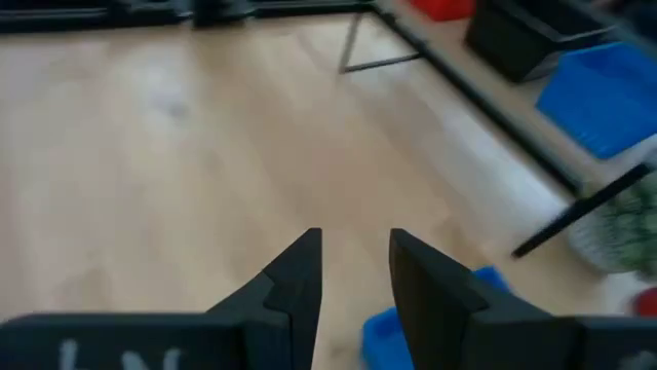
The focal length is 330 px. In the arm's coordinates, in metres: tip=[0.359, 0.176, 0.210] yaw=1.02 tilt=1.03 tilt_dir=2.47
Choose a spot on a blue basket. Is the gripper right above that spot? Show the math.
Blue basket: pixel (598, 97)
Spot straight below the gripper: (290, 365)
Gap right in the picture ≈ 0.277 m
Gap up in the picture ≈ 0.221 m
Picture right, in the arm's axes = (cos(yaw), sin(yaw)) = (cos(1.02), sin(1.02)) = (0.523, 0.852)
Picture up, in the arm's axes = (-sin(yaw), cos(yaw)) = (-0.852, 0.523)
Move = gap right * picture right + gap up * picture up = 0.277 * (0.523, 0.852) + 0.221 * (-0.852, 0.523) = (-0.043, 0.352) m
New position = tip + move = (0.359, 0.176) + (-0.043, 0.352) = (0.316, 0.528) m
Length of the move = sqrt((-0.043)^2 + 0.352^2) = 0.355 m
Lined up (within 0.02 m)? 0.355 >= 0.02, so no
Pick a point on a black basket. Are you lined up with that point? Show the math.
Black basket: pixel (524, 31)
Spot straight below the gripper: (290, 365)
Gap right in the picture ≈ 0.216 m
Gap up in the picture ≈ 0.302 m
Picture right, in the arm's axes = (cos(yaw), sin(yaw)) = (cos(1.02), sin(1.02)) = (0.523, 0.852)
Picture up, in the arm's axes = (-sin(yaw), cos(yaw)) = (-0.852, 0.523)
Move = gap right * picture right + gap up * picture up = 0.216 * (0.523, 0.852) + 0.302 * (-0.852, 0.523) = (-0.144, 0.342) m
New position = tip + move = (0.359, 0.176) + (-0.144, 0.342) = (0.215, 0.518) m
Length of the move = sqrt((-0.144)^2 + 0.342^2) = 0.371 m
Lined up (within 0.02 m)? 0.371 >= 0.02, so no
